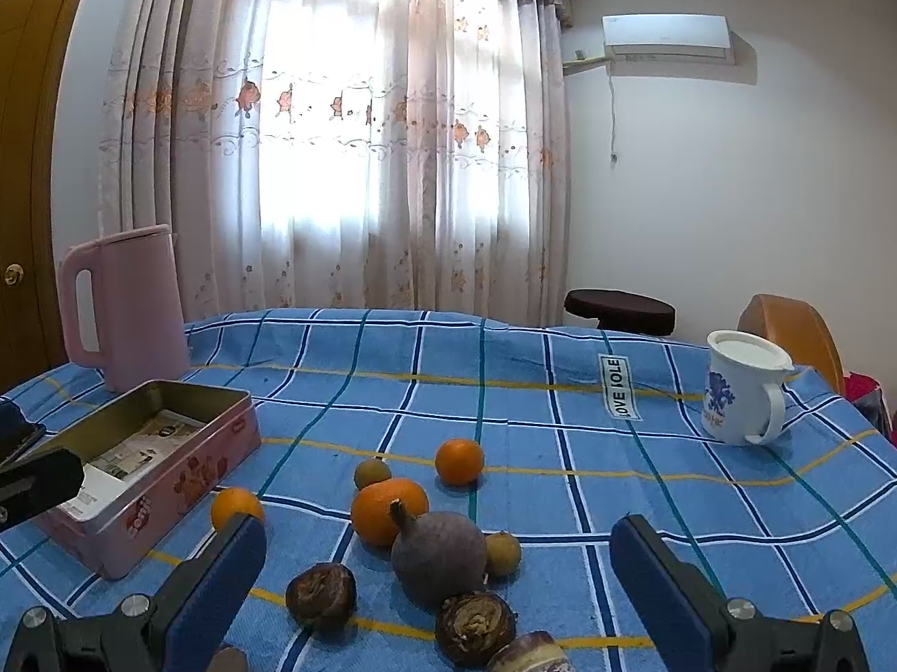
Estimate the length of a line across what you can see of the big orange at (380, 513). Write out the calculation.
Physical span ≈ 4.6 cm
Edge pixels: (358, 534), (414, 482)
Span in pixels = sqrt((414 - 358)^2 + (534 - 482)^2) = 76 px
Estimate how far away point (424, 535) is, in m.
0.20
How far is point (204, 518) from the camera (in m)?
0.26
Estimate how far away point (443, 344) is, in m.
0.50
